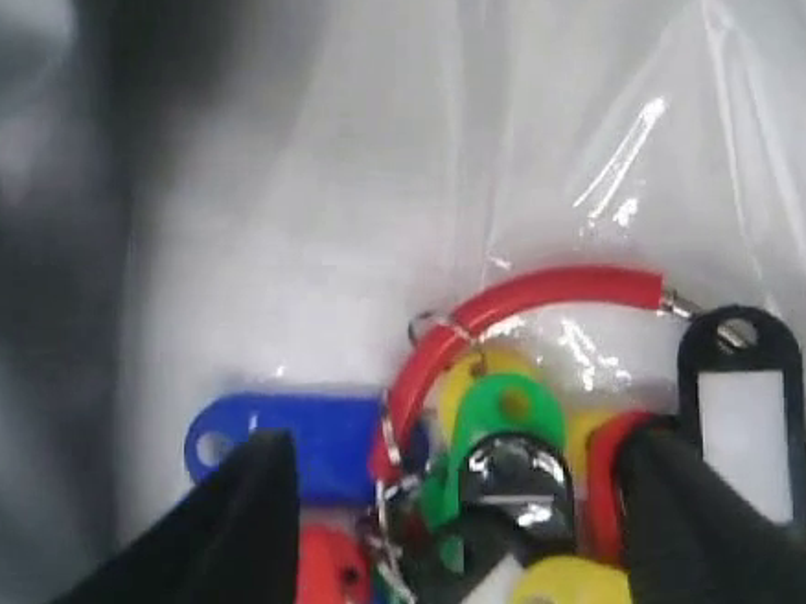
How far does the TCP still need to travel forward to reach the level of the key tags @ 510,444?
Approximately 41 millimeters.
